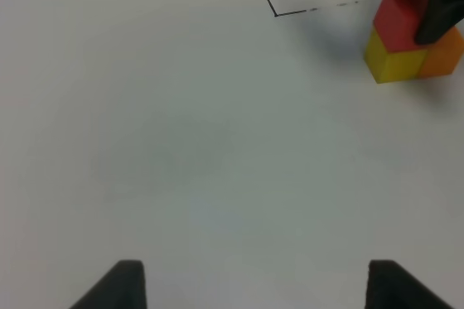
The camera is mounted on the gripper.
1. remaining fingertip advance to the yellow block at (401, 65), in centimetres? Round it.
35 cm forward.
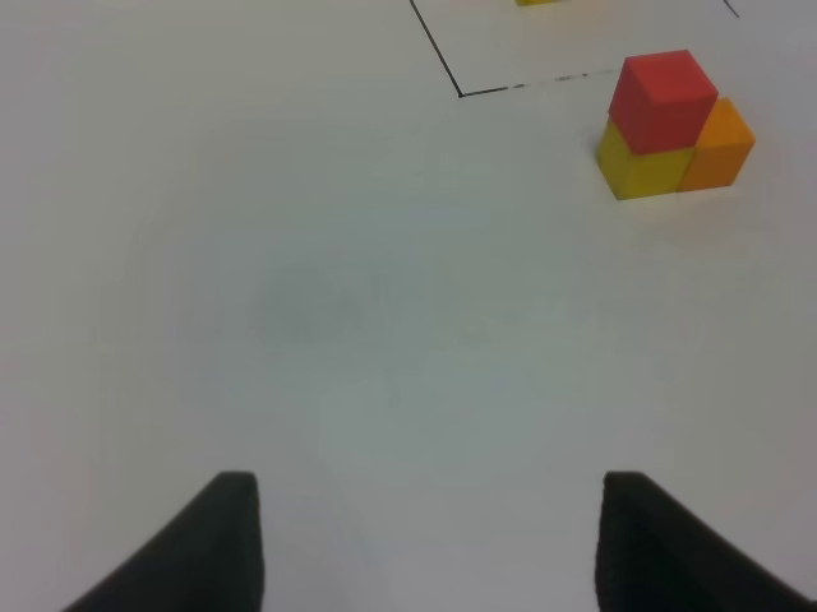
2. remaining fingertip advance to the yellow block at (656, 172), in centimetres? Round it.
35 cm forward.
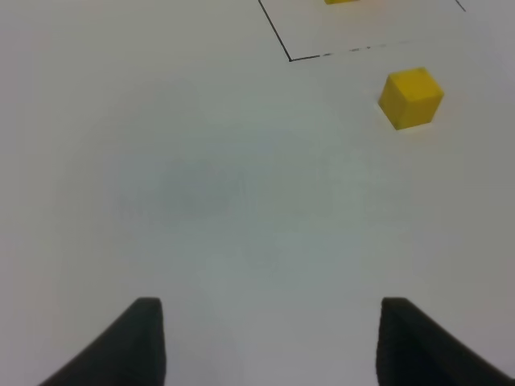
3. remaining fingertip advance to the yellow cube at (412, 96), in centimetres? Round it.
35 cm forward.
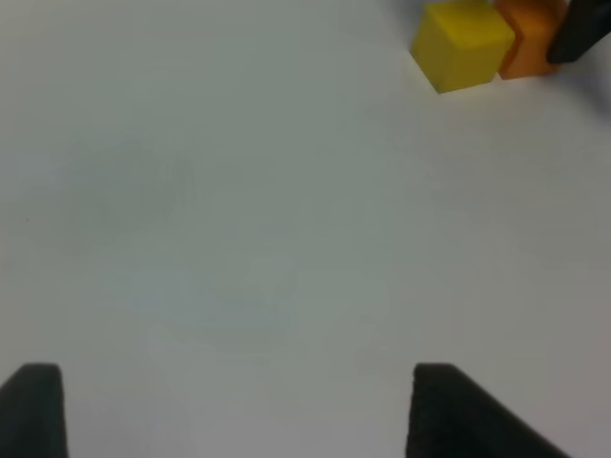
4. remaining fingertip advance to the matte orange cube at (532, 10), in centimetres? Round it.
37 cm forward.
